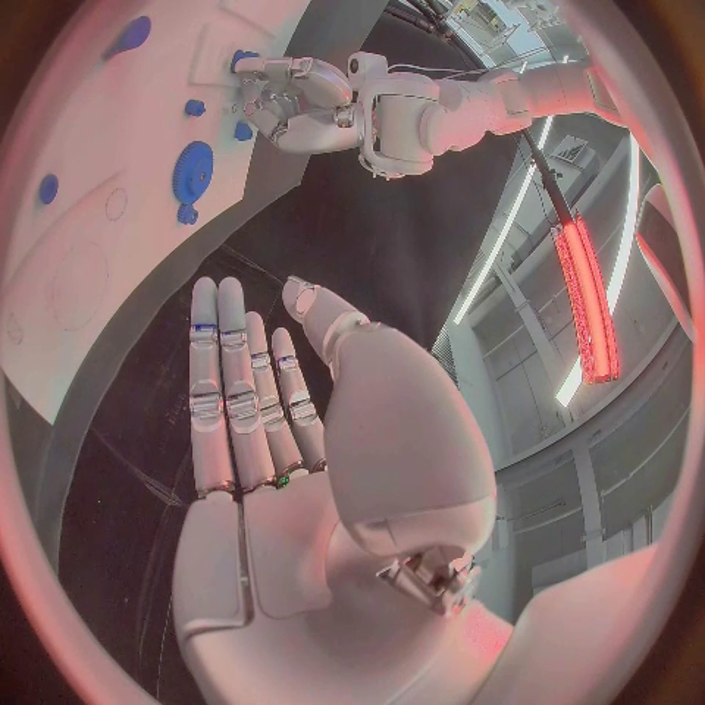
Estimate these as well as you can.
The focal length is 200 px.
Question: I want the one farther from the camera, the spot at <472, 154> or the spot at <190, 273>.
Answer: The spot at <472, 154>.

Question: If I'm looking through this camera, how far away is the spot at <423, 223>?
Answer: About 968 mm.

Question: Estimate how far from the lens the spot at <221, 254> is.
Answer: About 753 mm.

Question: Which one is less deep in the scene, the spot at <231, 213> or the spot at <500, 470>?
Answer: The spot at <231, 213>.

Question: Find out if the spot at <441, 243> is farther than 500 mm from the camera
Yes or no?
Answer: Yes.

